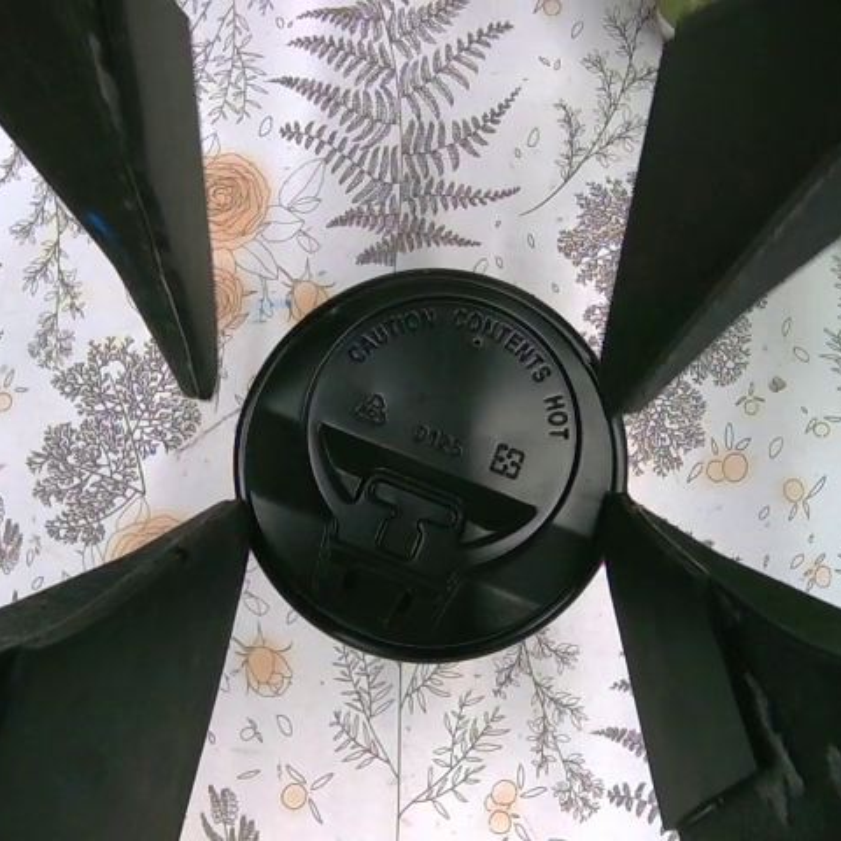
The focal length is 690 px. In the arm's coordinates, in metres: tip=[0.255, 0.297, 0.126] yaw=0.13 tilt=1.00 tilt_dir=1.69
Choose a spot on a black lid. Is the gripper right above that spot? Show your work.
Black lid: pixel (428, 447)
Spot straight below the gripper: (425, 516)
Offset right in the image ≈ 0.001 m
Offset up in the image ≈ 0.014 m
Image right, in the arm's axes = (cos(yaw), sin(yaw)) = (cos(0.13), sin(0.13)) = (0.992, 0.130)
Image up, in the arm's axes = (-sin(yaw), cos(yaw)) = (-0.130, 0.992)
Move = offset right × image right + offset up × image up = 0.001 × (0.992, 0.130) + 0.014 × (-0.130, 0.992) = (-0.001, 0.014) m
Goal = tip + move = (0.255, 0.297) + (-0.001, 0.014) = (0.254, 0.311) m
Length of the move = √((-0.001)² + 0.014²) = 0.014 m
Lined up (within 0.02 m)? 0.014 < 0.02, so yes
